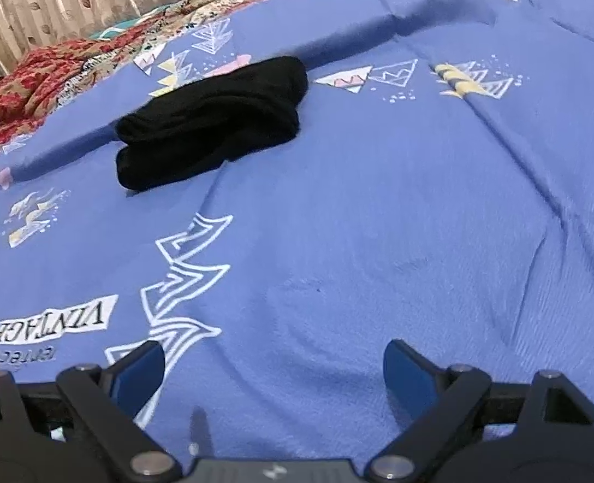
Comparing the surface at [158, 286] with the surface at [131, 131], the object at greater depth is the surface at [131, 131].
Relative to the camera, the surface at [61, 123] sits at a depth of 28.5 in.
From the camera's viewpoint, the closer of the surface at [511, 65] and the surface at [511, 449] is the surface at [511, 449].
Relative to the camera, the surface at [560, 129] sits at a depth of 10.3 in.
